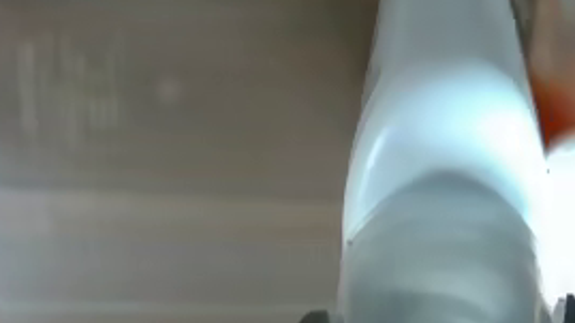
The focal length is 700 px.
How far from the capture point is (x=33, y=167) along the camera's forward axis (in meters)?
0.31

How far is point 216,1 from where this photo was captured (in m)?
0.28

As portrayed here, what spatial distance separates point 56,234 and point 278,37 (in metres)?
0.13

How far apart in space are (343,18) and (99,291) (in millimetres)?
162

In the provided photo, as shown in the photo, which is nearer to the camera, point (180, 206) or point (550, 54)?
point (550, 54)

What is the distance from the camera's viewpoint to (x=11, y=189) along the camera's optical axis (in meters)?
0.32

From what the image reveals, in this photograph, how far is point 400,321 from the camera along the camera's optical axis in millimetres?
83

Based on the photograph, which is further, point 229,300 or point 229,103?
point 229,300

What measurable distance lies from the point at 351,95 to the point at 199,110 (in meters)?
0.06

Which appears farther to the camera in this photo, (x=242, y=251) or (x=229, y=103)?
(x=242, y=251)

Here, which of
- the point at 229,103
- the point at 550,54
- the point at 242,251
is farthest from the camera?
the point at 242,251

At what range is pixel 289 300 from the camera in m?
0.31

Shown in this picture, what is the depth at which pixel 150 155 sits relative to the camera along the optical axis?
0.30 meters

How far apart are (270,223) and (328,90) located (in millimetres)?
63

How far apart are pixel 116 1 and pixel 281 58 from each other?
6.8 centimetres

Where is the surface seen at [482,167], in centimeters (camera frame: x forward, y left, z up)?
(9.4, -2.7, -0.1)

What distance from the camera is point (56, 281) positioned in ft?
1.08

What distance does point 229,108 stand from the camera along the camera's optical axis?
0.29 meters

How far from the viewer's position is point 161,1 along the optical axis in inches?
10.99

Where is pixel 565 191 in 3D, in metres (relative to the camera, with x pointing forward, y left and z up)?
(0.133, -0.055, -0.006)

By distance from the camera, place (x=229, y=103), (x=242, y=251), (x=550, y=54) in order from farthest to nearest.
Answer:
(x=242, y=251)
(x=229, y=103)
(x=550, y=54)

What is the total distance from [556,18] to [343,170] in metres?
0.10

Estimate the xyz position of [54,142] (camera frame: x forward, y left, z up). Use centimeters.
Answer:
(30.7, 9.4, 0.9)
